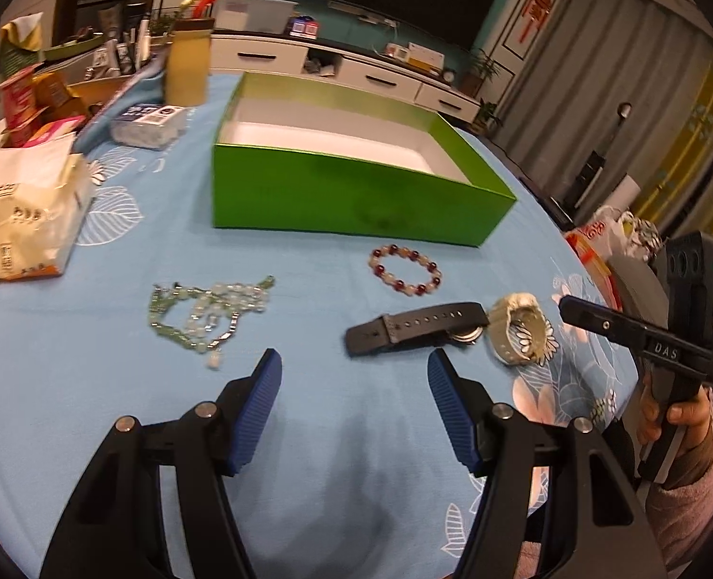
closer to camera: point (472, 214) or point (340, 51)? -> point (472, 214)
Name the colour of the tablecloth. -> The tablecloth is blue.
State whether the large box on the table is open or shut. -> The large box is open.
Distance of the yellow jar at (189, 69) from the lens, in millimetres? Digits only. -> 267
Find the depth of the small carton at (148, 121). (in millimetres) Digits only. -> 215
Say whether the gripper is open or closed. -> The gripper is open.
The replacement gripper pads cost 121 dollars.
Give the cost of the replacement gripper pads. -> The replacement gripper pads cost 121 dollars.
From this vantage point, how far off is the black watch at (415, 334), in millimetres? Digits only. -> 181
